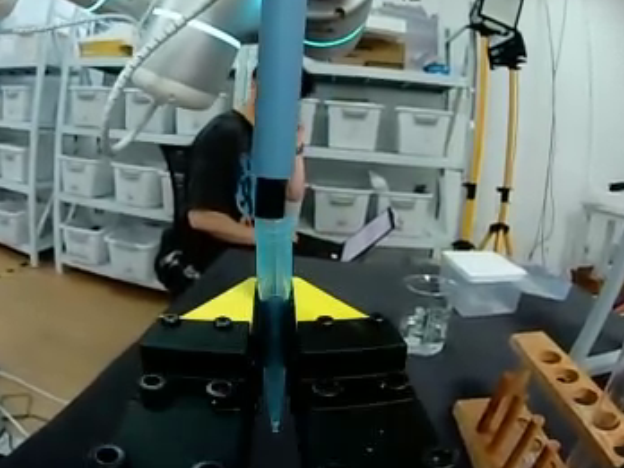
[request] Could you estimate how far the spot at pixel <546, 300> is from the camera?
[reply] 559 mm
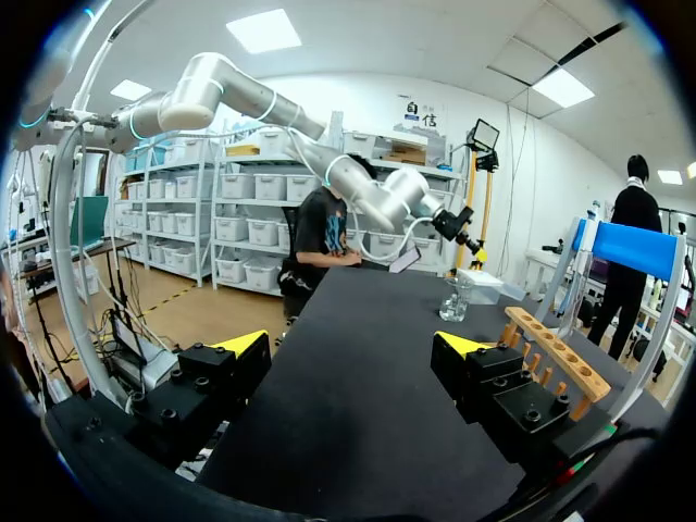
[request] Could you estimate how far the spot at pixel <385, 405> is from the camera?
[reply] 219 mm
